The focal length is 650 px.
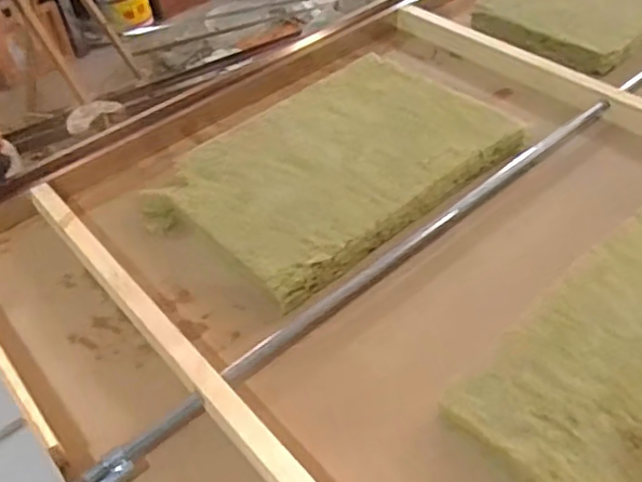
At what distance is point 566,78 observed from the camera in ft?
3.465

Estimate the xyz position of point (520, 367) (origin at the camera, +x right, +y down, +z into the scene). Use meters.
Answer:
(0.198, 0.126, 0.645)

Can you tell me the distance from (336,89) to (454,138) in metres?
0.231

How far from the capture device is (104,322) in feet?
2.649

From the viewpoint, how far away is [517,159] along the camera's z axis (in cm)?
99.3

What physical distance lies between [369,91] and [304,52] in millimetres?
203

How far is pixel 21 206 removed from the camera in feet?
3.164

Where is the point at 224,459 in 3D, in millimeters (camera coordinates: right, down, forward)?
(-99, 223, 660)

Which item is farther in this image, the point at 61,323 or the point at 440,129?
the point at 440,129

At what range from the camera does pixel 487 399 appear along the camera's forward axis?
62.8 cm

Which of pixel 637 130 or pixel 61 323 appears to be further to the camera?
pixel 637 130

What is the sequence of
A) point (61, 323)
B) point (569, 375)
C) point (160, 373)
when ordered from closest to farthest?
point (569, 375)
point (160, 373)
point (61, 323)

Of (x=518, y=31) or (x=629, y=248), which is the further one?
(x=518, y=31)

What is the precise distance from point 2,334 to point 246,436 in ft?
1.212

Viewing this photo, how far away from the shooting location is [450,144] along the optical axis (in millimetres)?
926

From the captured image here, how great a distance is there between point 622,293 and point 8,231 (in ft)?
2.720

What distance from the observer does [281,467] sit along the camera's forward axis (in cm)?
59.5

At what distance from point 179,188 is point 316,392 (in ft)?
1.159

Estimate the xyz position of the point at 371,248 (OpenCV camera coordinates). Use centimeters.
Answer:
(6.4, 0.9, 82.0)

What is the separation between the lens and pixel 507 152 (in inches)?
37.35

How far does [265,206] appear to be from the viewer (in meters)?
0.838

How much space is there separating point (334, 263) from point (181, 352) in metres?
0.215

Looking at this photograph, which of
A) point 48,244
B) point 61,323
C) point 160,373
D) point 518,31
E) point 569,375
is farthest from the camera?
point 518,31
